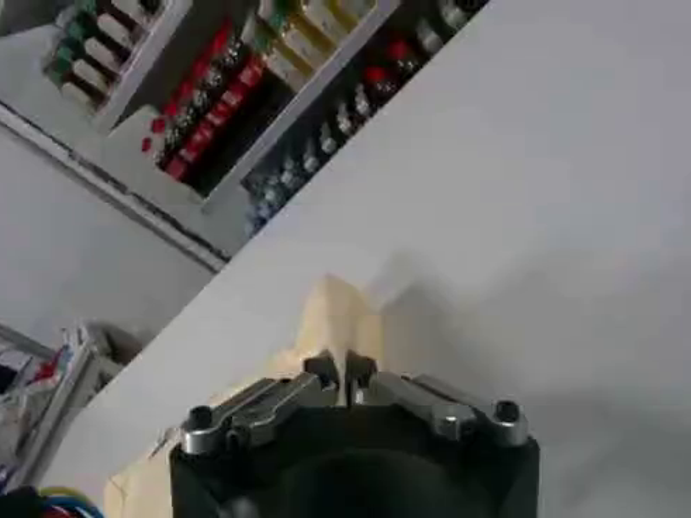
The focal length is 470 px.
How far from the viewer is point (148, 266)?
91.64 inches

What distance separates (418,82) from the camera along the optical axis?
16.47 inches

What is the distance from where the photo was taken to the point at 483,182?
263mm

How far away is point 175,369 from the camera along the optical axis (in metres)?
0.493

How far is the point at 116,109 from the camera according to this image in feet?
4.081

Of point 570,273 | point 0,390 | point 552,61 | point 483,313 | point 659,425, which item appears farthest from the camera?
point 0,390

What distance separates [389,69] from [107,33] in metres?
0.705

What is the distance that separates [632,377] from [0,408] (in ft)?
4.353

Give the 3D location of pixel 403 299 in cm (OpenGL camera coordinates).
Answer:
(3.1, -2.2, -25.7)

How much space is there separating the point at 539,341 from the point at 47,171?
2.339 meters

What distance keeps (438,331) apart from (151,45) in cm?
118.4

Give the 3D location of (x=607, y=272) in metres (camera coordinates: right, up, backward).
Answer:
(0.096, -0.005, -0.173)

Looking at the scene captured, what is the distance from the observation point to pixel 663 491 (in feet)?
0.406

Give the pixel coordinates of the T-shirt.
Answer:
(337, 317)

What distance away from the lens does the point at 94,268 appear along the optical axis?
2.336 meters

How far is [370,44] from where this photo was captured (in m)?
1.255

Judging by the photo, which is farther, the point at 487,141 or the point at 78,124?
the point at 78,124

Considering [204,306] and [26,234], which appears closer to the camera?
[204,306]
